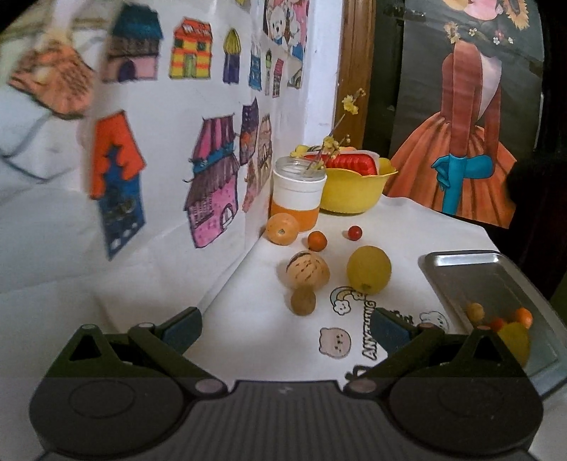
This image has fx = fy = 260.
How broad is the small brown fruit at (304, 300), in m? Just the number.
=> 0.027
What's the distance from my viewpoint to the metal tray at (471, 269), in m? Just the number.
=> 0.364
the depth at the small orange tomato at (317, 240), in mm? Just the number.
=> 376
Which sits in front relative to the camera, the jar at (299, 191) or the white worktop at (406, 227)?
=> jar
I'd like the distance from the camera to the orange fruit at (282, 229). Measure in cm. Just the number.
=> 37.4
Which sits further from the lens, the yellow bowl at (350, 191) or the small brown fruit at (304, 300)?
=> yellow bowl
